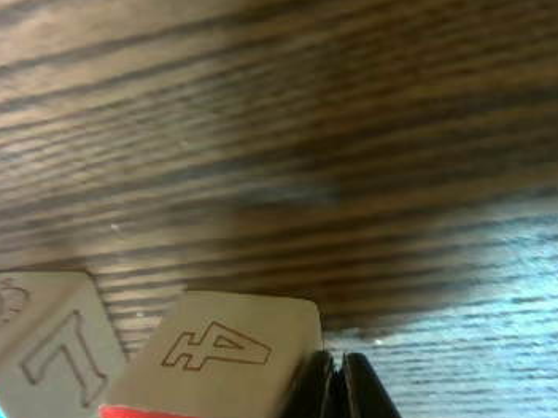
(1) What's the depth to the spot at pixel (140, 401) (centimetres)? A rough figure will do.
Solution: Around 9 centimeters.
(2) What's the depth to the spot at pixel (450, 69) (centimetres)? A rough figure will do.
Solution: Around 7 centimeters.
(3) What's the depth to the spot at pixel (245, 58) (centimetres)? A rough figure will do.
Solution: Around 8 centimeters.
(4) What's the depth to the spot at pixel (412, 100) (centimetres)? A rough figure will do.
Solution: Around 8 centimeters.
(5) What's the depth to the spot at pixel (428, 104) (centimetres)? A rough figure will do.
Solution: Around 8 centimeters.
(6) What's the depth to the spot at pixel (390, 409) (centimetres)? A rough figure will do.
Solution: Around 7 centimeters.
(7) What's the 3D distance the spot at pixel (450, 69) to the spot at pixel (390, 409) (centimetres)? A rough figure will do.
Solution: Around 5 centimeters.
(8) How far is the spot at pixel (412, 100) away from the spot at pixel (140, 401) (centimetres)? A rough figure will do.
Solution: Around 7 centimeters.
